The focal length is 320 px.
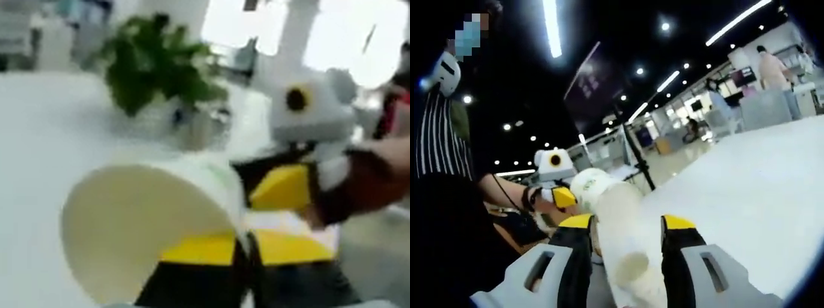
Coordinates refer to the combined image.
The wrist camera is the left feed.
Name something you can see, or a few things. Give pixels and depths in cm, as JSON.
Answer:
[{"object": "potted plant", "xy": [156, 71], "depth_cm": 76.3}, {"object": "paper cup", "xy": [138, 224], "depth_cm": 11.1}]

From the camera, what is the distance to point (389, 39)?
4.320 meters

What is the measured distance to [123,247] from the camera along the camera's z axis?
11.4 cm

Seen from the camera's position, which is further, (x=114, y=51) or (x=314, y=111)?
(x=114, y=51)

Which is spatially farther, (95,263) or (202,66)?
(202,66)

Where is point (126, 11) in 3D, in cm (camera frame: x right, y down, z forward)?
(-158.0, -268.9, 558.8)

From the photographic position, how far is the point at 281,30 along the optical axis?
203.27 inches

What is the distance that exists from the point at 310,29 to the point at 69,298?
5.500 meters

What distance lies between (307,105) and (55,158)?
1.750ft

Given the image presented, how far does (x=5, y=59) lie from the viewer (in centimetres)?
239.6

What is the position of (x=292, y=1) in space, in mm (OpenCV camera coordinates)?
(1527, -2666, 4971)

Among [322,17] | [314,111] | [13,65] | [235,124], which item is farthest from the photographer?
[322,17]

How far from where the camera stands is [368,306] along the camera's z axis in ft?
0.208

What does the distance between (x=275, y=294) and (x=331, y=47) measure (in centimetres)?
548.7

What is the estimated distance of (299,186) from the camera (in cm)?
20.1

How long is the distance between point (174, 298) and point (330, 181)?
0.179 m

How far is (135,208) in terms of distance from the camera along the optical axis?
4.32 inches

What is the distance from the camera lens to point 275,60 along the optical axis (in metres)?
5.301
